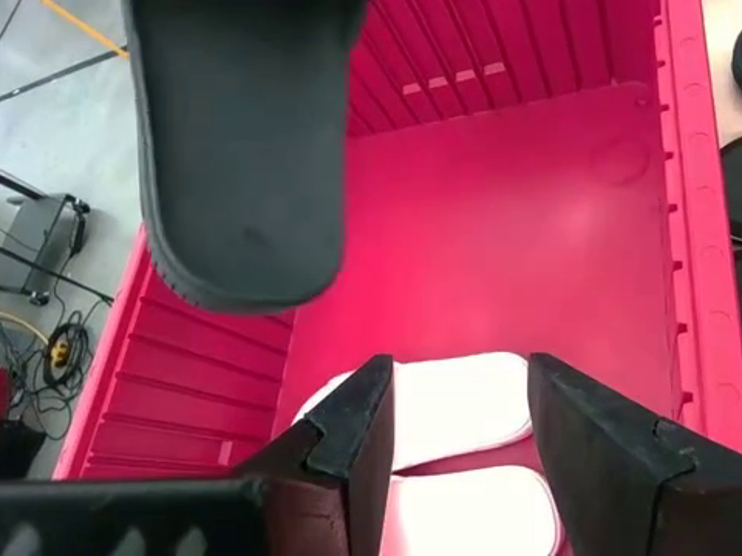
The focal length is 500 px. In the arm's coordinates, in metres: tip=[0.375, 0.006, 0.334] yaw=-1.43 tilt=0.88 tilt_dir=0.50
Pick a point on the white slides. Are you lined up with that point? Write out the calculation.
White slides: pixel (449, 393)
Spot straight below the gripper: (600, 484)
Offset right in the image ≈ -0.111 m
Offset up in the image ≈ 0.076 m
Image right, in the arm's axes = (cos(yaw), sin(yaw)) = (cos(-1.43), sin(-1.43)) = (0.140, -0.990)
Image up, in the arm's axes = (-sin(yaw), cos(yaw)) = (0.990, 0.140)
Move = offset right · image right + offset up · image up = -0.111 · (0.140, -0.990) + 0.076 · (0.990, 0.140) = (0.060, 0.121) m
Target = tip + move = (0.375, 0.006) + (0.060, 0.121) = (0.435, 0.127) m
Distance to move = √(0.060² + 0.121²) = 0.135 m
Lined up (within 0.02 m)? 0.135 ≥ 0.02, so no
